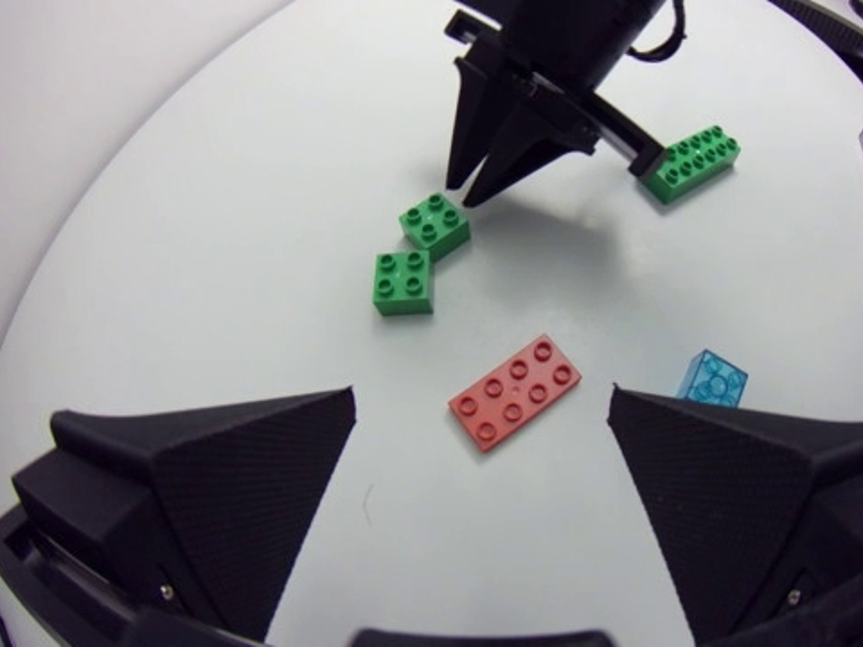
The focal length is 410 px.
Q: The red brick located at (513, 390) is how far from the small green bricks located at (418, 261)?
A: 3.4 in
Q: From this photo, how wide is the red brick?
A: 1.3 in
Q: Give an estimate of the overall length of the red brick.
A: 2.5 in
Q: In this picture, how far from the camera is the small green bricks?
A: 8.8 in
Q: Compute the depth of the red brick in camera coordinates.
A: 7.9 in
